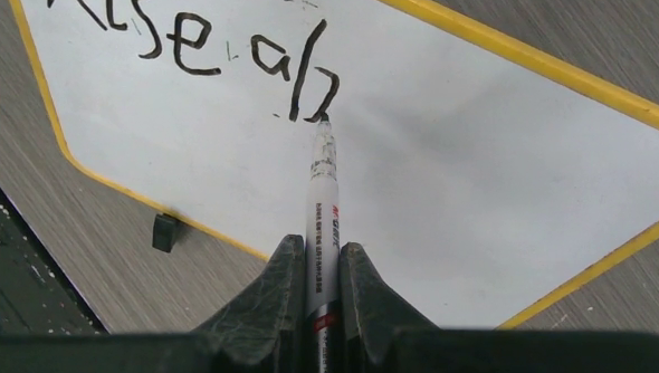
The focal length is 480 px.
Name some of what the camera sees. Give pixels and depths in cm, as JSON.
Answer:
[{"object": "marker", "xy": [321, 181], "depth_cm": 15.3}]

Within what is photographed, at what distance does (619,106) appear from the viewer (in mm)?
156

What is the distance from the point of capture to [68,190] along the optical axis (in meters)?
0.350

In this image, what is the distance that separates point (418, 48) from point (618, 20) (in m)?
0.248

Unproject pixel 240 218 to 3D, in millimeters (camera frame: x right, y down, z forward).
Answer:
(-54, 20, 296)

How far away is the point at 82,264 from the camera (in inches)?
13.84

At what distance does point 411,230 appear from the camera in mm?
244

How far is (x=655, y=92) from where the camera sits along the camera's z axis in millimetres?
335

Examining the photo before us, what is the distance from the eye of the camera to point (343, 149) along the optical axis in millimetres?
218

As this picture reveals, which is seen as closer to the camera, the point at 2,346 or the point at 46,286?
the point at 2,346

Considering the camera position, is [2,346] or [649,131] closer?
[2,346]

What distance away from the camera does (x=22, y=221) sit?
0.353 m

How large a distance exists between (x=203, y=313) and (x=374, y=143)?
21.0 cm

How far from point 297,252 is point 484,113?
93mm

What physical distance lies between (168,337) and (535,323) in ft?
1.168

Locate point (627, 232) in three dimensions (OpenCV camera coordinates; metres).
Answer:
(0.121, 0.019, 0.193)

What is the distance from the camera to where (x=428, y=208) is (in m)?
0.227
